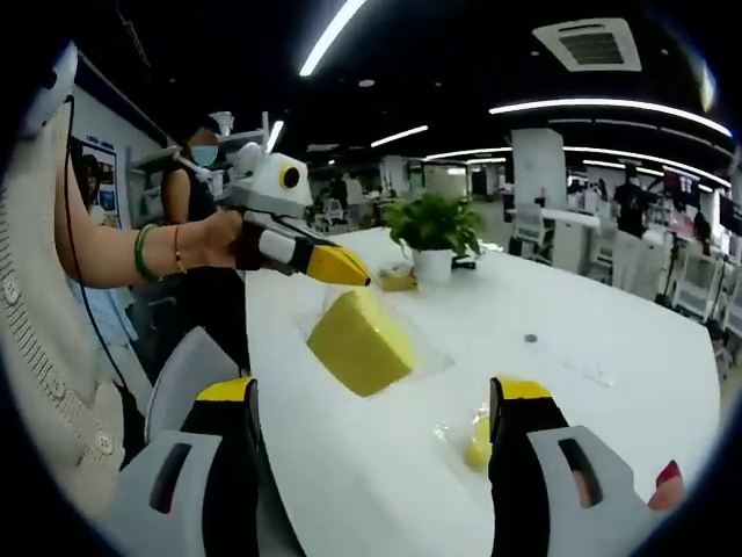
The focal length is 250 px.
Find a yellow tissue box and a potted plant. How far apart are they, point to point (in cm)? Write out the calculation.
Yellow tissue box: at (359, 342), depth ≈ 19.9 cm
Potted plant: at (436, 225), depth ≈ 77.3 cm
Gap across the image ≈ 30.8 cm
Depth gap = 77.3 - 19.9 = 57.4 cm
Distance = sqrt(gap across the image^2 + depth gap^2) = sqrt(30.8^2 + 57.4^2) = 65.1 cm
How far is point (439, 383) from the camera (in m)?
0.423
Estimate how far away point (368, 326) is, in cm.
19.6
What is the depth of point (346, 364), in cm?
20.6
